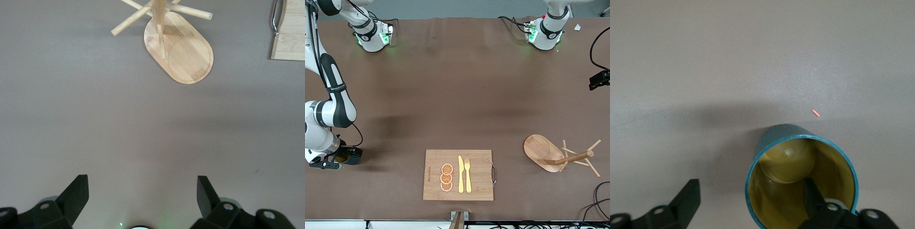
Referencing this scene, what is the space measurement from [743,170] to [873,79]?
194 millimetres

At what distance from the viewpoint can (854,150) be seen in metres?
0.23

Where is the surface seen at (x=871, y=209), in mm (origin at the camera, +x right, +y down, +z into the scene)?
(59, 51, 100)

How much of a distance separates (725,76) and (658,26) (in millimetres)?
102

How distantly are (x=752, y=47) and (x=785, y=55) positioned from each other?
4.0 cm

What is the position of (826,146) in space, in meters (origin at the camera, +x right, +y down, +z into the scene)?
(0.062, 0.031, 0.181)

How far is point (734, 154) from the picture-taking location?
229mm

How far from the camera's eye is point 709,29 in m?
0.22

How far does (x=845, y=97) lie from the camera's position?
22.2 centimetres

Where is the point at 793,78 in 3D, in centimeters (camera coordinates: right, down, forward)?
(3.6, -4.4, 22.2)

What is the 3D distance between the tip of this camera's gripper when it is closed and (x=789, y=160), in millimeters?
74

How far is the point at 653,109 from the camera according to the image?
0.747ft

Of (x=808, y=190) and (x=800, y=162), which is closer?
(x=808, y=190)

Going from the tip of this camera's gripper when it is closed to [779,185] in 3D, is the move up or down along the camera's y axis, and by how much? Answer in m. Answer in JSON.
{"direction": "down", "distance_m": 0.025}

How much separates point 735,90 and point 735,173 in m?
0.10

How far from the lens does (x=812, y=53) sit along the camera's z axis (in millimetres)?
220

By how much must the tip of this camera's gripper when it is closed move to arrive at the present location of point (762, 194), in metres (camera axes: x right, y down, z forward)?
(0.010, 0.023, 0.028)

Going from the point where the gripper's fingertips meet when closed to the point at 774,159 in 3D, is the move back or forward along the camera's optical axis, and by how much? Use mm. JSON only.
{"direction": "forward", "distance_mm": 61}

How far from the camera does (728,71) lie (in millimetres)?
223

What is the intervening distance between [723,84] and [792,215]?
0.16 m

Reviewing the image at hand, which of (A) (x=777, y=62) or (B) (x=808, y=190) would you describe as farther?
(A) (x=777, y=62)

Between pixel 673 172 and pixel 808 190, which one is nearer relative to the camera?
pixel 808 190

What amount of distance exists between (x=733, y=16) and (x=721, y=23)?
0.02 meters

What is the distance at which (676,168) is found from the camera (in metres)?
0.23

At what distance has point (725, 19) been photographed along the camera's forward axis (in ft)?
0.72
